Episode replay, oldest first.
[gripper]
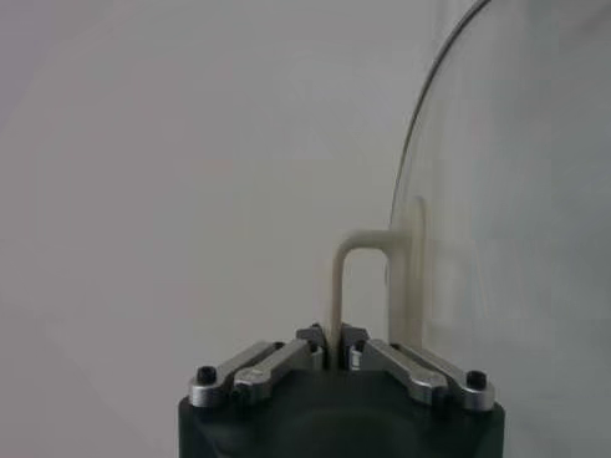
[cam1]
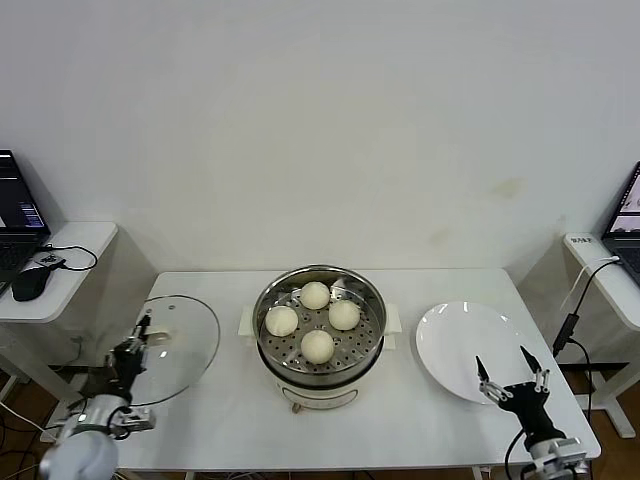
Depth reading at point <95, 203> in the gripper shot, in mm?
563

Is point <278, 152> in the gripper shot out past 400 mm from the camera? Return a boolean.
True

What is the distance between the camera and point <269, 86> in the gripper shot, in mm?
541

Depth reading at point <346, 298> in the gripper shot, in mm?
556

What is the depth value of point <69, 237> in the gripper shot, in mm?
568

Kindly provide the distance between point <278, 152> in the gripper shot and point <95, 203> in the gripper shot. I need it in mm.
260

